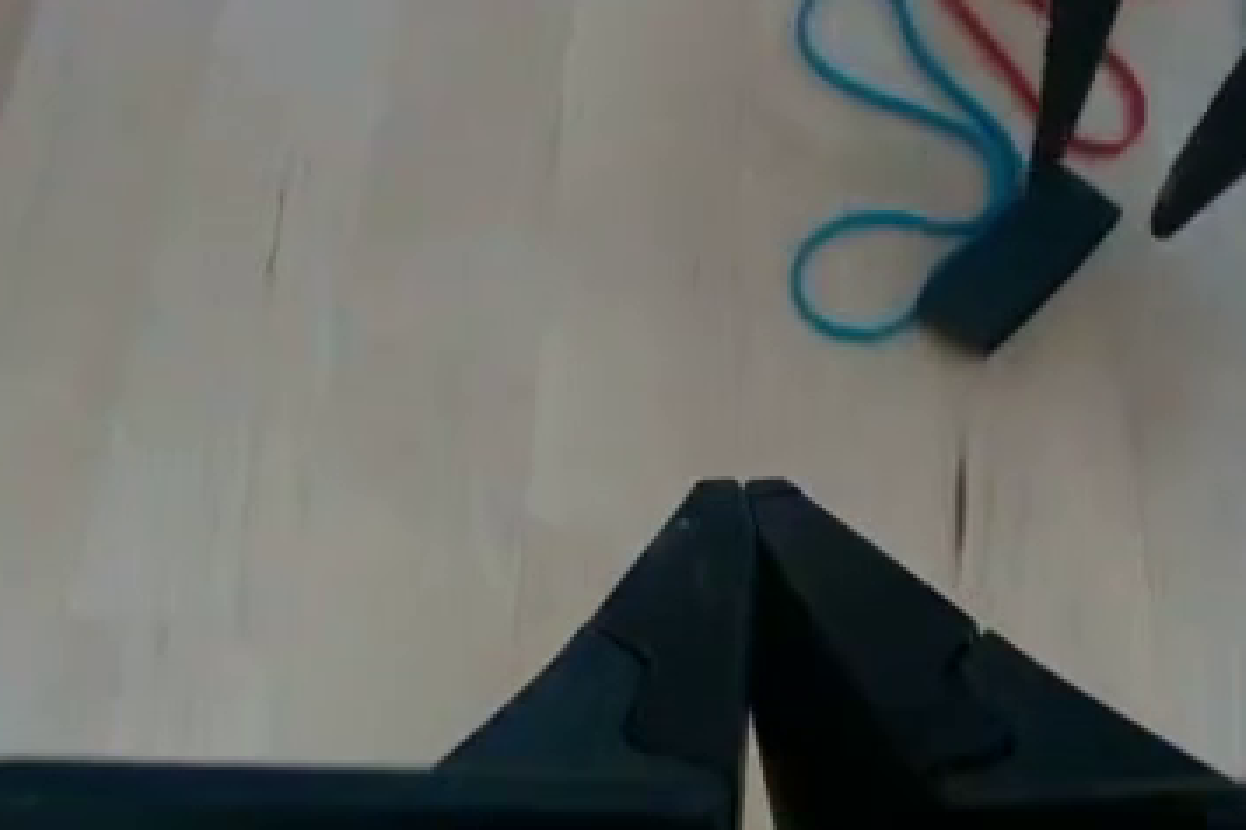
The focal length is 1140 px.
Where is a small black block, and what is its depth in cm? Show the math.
Position in the image: (1006, 271)
Opposite edges: (985, 231), (1050, 296)
Span in pixels = sqrt((1050 - 985)**2 + (296 - 231)**2) = 92 px
Physical span ~ 2.2 cm
Depth = focal length * physical span / span in pixels = 1140 * 2.2 / 92 = 27.3 cm
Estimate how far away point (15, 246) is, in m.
0.267
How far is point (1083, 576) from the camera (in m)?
0.253
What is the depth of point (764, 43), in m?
0.309
